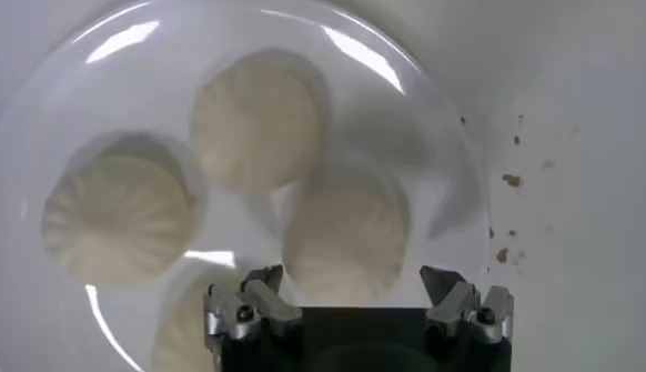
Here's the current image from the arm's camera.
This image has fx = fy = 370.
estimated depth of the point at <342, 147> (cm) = 25.2
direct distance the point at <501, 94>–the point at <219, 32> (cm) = 19.9
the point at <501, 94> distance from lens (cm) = 26.3
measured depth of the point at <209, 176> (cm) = 24.7
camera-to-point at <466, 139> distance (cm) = 24.4
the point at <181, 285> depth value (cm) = 24.9
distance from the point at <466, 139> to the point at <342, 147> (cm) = 8.4
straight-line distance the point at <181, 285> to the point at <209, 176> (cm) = 7.6
